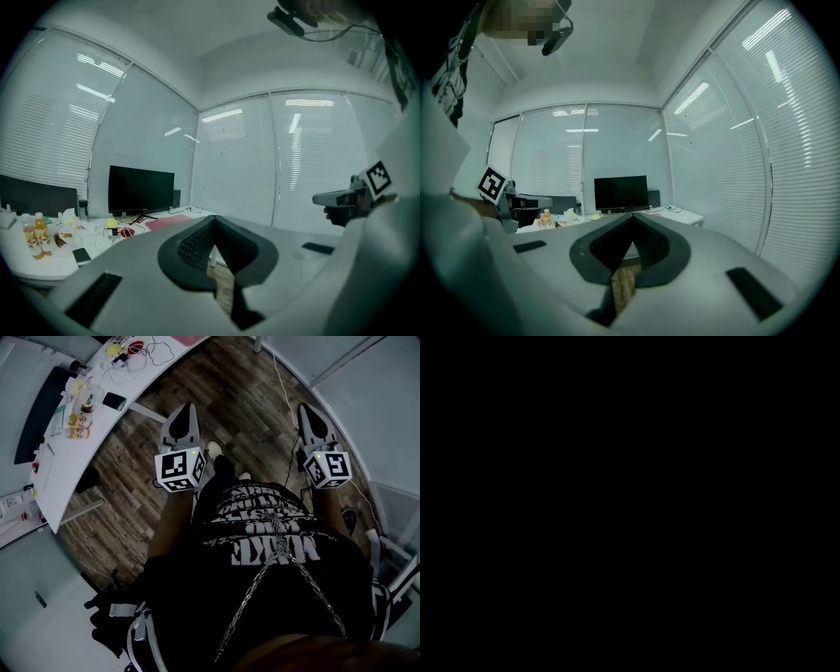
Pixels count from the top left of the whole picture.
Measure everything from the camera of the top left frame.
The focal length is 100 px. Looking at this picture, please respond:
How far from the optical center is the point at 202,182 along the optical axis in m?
1.43

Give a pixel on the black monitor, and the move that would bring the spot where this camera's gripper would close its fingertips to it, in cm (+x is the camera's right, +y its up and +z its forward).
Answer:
(141, 190), offset (-61.4, -14.3, 65.3)

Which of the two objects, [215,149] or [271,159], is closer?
[271,159]

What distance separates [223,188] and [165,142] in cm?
93.0

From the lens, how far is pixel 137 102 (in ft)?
2.66

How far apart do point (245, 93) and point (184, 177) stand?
1.58 m

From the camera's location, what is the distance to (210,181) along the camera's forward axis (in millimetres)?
1353

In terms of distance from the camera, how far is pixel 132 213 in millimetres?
770

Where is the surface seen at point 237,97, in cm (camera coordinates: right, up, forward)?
(40.7, 106.0, 128.3)

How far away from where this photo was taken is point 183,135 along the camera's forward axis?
139.7 centimetres

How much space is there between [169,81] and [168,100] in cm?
32.2

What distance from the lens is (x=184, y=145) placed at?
141.0 centimetres

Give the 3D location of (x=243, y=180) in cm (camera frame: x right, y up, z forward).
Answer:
(38.0, -15.4, 112.9)

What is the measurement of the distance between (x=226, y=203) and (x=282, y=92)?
1.66 metres

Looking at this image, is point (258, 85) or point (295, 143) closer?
point (295, 143)

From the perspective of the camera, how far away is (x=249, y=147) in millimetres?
1140

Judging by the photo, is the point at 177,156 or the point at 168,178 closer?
the point at 168,178

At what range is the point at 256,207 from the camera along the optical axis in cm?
100.8
